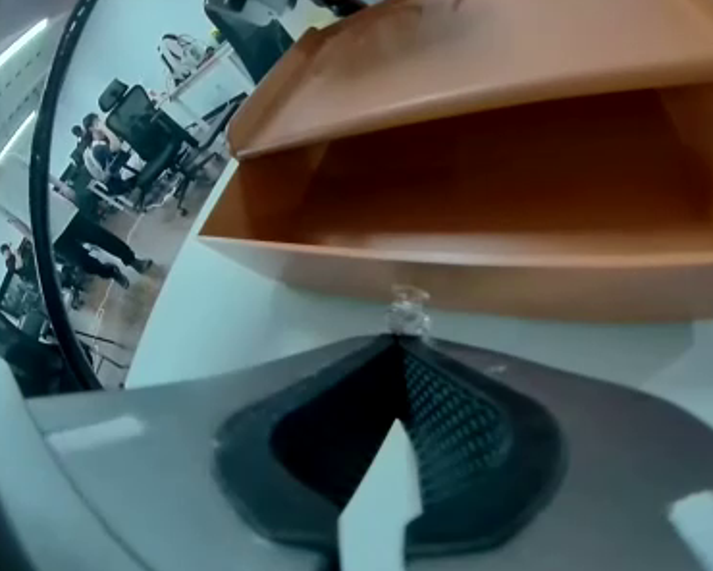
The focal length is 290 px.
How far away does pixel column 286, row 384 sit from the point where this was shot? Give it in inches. 3.1 inches
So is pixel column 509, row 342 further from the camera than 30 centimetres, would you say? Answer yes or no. No
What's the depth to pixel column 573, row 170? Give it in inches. 4.3 inches
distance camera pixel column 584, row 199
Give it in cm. 10.5 centimetres
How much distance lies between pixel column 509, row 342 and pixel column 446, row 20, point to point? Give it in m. 0.157 metres
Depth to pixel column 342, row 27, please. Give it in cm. 15.3 centimetres
